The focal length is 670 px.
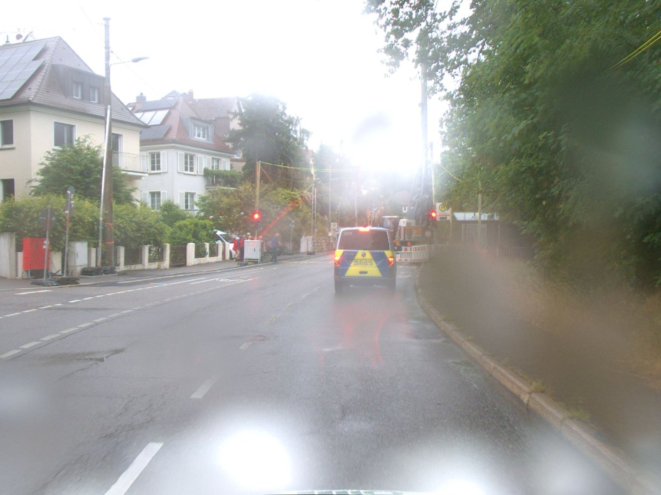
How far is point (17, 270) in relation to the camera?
21301 mm

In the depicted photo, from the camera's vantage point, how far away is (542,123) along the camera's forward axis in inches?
363

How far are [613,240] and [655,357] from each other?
19.0 feet

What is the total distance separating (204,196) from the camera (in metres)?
47.0

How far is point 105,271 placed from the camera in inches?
962

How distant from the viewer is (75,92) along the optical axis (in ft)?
125

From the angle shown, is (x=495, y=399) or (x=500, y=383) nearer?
(x=495, y=399)

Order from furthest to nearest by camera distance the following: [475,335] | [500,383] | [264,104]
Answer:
1. [264,104]
2. [475,335]
3. [500,383]

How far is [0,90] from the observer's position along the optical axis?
3677 cm

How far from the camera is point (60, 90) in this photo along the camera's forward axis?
37.0 meters

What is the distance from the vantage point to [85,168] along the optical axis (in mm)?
31500

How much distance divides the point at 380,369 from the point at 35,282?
583 inches

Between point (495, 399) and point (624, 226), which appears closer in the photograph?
point (495, 399)

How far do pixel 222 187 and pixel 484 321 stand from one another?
47568 mm

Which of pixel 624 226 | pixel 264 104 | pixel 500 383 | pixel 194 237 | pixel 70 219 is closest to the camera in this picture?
pixel 500 383

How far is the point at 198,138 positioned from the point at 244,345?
4865 cm

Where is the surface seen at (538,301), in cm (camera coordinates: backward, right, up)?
(-1177, 363, -90)

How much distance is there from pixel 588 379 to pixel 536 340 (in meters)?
2.75

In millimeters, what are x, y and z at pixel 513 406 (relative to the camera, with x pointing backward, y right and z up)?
(-6375, 1735, -1440)

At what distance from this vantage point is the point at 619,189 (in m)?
9.35

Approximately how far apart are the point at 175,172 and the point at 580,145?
47.5 m

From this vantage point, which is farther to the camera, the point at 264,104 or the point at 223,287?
the point at 264,104

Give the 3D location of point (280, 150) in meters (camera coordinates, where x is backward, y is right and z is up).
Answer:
(-65.39, -4.88, 9.06)
